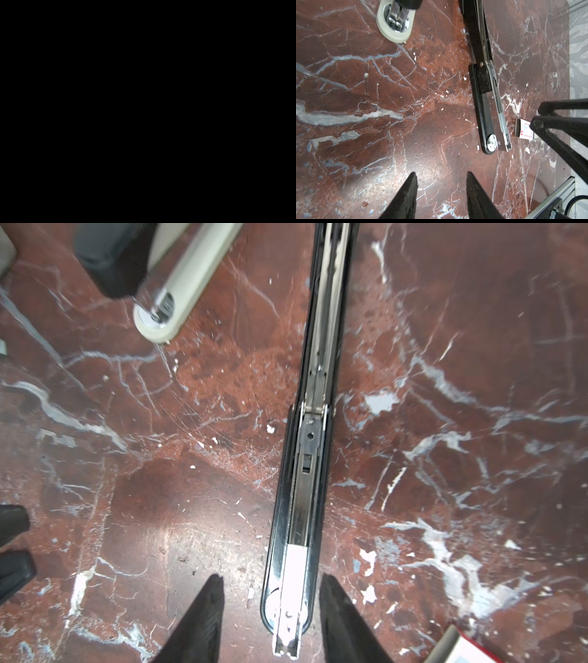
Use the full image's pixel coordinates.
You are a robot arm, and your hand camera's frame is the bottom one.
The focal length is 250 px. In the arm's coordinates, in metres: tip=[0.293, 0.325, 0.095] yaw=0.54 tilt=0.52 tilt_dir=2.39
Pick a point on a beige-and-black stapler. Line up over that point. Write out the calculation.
Beige-and-black stapler: at (177, 288)
Going straight down, the gripper lands at: (283, 527)
Gap right in the picture ≈ -0.077 m
Gap up in the picture ≈ 0.161 m
Picture right, in the arm's axes = (cos(yaw), sin(yaw)) = (cos(0.54), sin(0.54)) = (0.858, 0.514)
Picture up, in the arm's axes = (-sin(yaw), cos(yaw)) = (-0.514, 0.858)
Move = gap right * picture right + gap up * picture up = -0.077 * (0.858, 0.514) + 0.161 * (-0.514, 0.858) = (-0.149, 0.099) m
New position = tip + move = (0.293, 0.325) + (-0.149, 0.099) = (0.144, 0.424) m
Distance to move = sqrt((-0.149)^2 + 0.099^2) = 0.179 m
Lined up before moving (within 0.02 m)? 0.179 >= 0.02, so no
